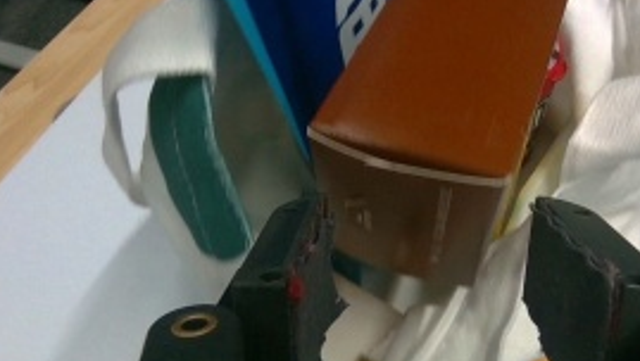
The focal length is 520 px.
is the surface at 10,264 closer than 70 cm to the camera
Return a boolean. True
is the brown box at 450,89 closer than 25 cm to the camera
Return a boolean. True
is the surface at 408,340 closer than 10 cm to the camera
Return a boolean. False
